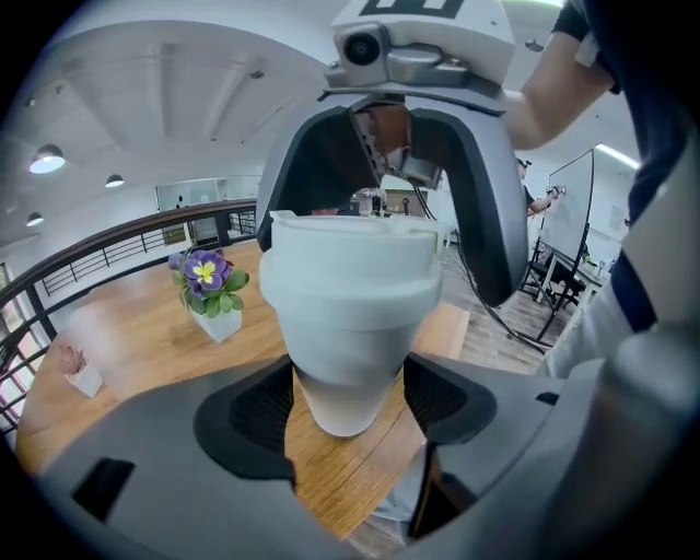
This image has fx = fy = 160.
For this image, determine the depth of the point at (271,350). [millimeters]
I'd estimate 222 millimeters.
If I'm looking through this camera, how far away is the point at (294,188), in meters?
That's 0.084 meters.
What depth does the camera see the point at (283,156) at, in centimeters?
It's roughly 7.3 centimeters from the lens.
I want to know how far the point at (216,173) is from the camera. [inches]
142.4 inches.
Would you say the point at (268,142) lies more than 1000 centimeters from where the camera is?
no
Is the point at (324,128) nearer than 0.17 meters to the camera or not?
yes
